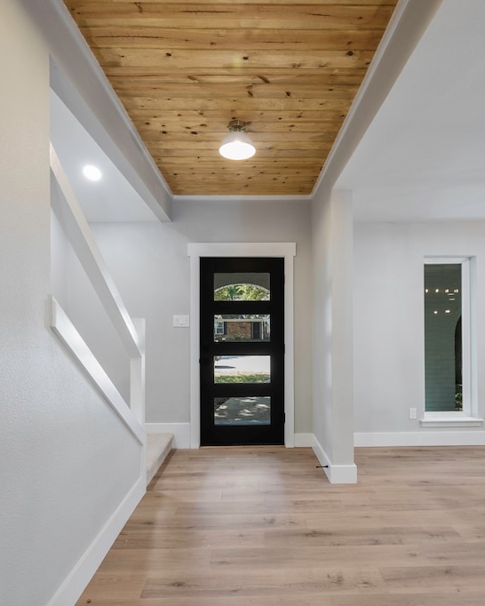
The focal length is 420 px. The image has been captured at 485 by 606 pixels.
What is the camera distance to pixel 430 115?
6.33ft

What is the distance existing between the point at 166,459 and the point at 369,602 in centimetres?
223

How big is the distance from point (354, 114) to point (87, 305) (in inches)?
116

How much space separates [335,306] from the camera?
3125 mm

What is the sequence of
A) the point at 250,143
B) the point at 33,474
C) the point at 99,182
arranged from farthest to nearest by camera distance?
the point at 99,182 > the point at 250,143 > the point at 33,474

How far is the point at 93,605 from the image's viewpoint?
1.82 m

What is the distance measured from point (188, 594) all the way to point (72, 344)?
1239 millimetres

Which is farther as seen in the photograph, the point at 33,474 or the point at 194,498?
the point at 194,498

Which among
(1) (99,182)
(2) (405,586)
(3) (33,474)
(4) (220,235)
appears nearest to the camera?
(3) (33,474)

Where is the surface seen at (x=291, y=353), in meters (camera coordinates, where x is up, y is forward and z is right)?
(-0.49, 4.06, 0.48)

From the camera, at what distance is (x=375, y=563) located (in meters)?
2.10

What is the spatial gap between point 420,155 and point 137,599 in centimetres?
272

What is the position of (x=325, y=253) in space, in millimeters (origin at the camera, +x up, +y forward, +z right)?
(405, 3400, 683)

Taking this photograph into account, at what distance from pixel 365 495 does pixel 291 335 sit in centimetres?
159

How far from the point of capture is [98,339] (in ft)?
13.3

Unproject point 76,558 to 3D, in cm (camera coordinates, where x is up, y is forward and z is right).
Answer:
(-111, 185, -72)

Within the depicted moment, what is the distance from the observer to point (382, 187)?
3.05 meters

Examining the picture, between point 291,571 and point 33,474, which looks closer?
point 33,474

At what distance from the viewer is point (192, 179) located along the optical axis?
3.57m

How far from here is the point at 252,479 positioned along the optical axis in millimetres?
3219

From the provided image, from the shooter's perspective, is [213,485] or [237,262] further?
[237,262]

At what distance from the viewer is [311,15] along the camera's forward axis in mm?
1610

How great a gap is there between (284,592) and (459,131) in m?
2.40
